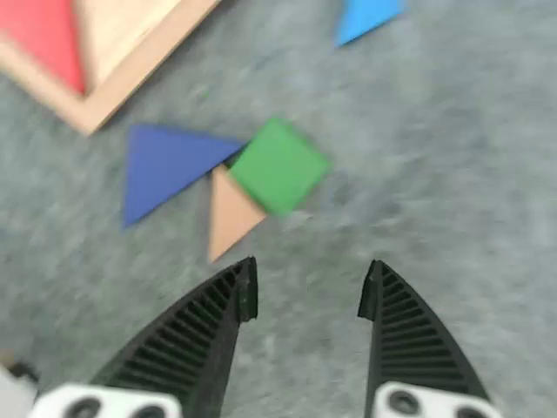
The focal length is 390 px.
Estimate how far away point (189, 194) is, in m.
0.19
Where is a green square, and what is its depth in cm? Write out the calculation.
Position in the image: (278, 166)
Edges: (251, 197), (305, 138)
Apparent span = √((305 - 251)² + (197 - 138)²) = 80 px
True span ≈ 3.8 cm
Distance from the camera = focal length × true span / apparent span = 390 × 3.8 / 80 = 18.5 cm
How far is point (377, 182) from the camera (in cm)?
21.9
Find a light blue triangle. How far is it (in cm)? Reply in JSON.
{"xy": [366, 17], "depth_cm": 18.1}
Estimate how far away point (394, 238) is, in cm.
23.4
